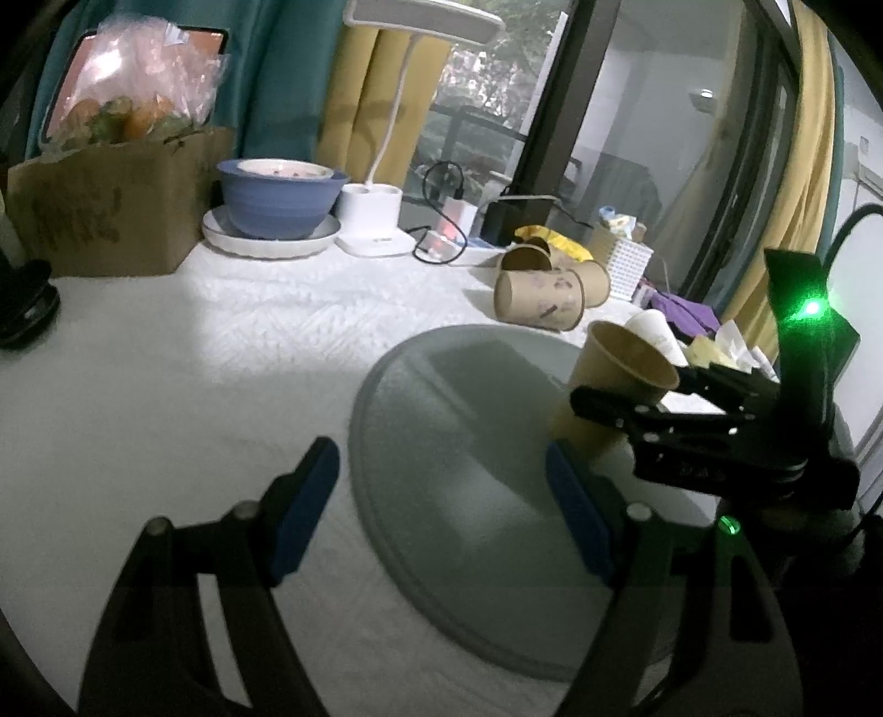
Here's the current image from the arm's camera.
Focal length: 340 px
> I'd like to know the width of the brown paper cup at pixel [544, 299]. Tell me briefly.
I'd estimate 5.9 cm.
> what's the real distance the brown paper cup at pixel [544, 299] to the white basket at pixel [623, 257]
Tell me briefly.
I'd say 32.5 cm.
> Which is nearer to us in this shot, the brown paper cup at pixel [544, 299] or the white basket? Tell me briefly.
It looks like the brown paper cup is nearer.
